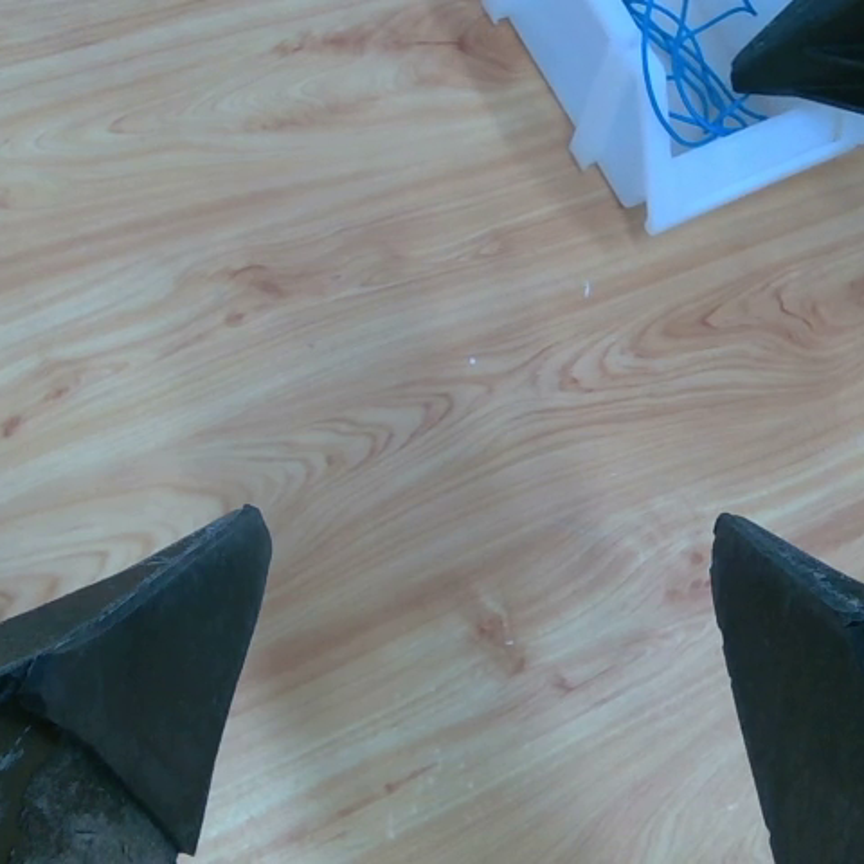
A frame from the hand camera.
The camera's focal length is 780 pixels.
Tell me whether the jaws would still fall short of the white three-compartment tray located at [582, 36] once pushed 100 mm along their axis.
Yep.
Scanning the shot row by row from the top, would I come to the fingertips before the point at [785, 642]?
Yep.
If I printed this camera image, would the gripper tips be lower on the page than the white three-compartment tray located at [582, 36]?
Yep.
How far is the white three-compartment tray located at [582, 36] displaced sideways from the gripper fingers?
37 mm to the right.
